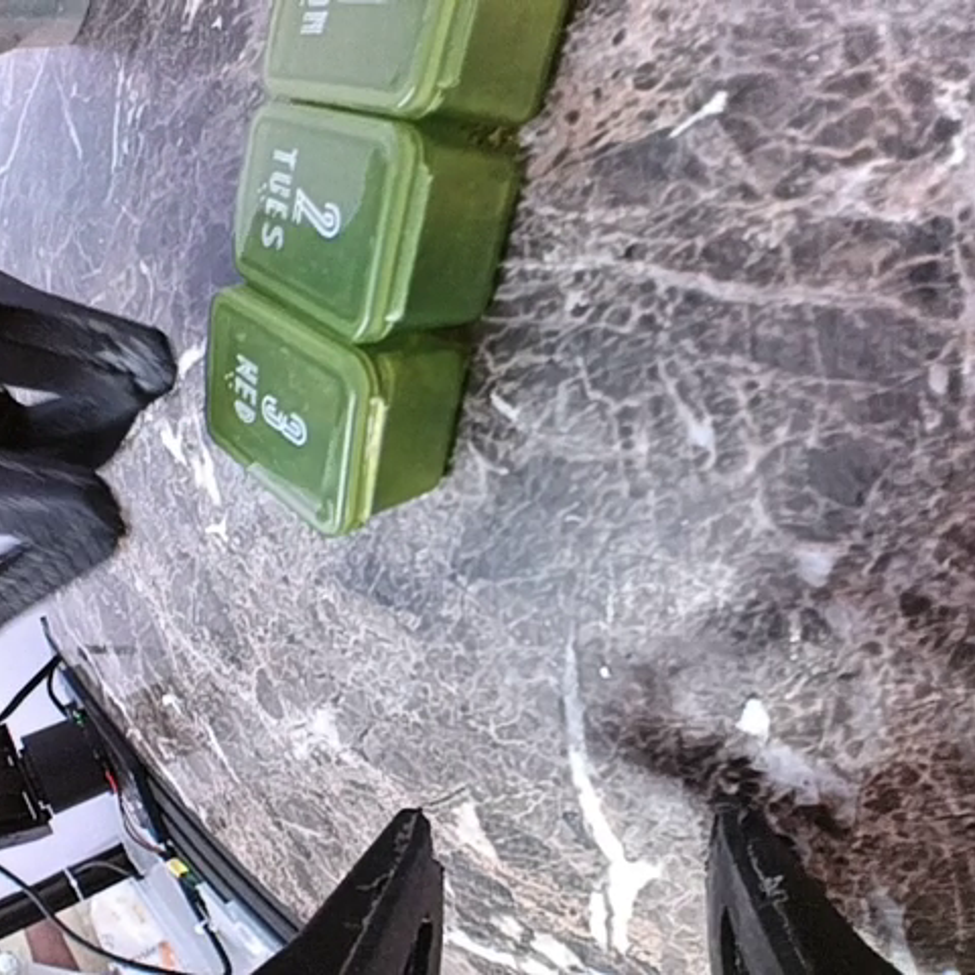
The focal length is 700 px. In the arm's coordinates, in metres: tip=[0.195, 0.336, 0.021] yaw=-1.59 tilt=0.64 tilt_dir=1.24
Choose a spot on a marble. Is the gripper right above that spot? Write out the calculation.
Marble: pixel (833, 516)
Spot straight below the gripper: (629, 790)
Offset right in the image ~ 0.027 m
Offset up in the image ~ 0.052 m
Image right, in the arm's axes = (cos(yaw), sin(yaw)) = (cos(-1.59), sin(-1.59)) = (-0.019, -1.000)
Image up, in the arm's axes = (-sin(yaw), cos(yaw)) = (1.000, -0.019)
Move = offset right * image right + offset up * image up = 0.027 * (-0.019, -1.000) + 0.052 * (1.000, -0.019) = (0.051, -0.028) m
Target = tip + move = (0.195, 0.336) + (0.051, -0.028) = (0.246, 0.308) m
Length of the move = sqrt(0.051**2 + (-0.028)**2) = 0.058 m
Lined up (within 0.02 m)? 0.058 >= 0.02, so no
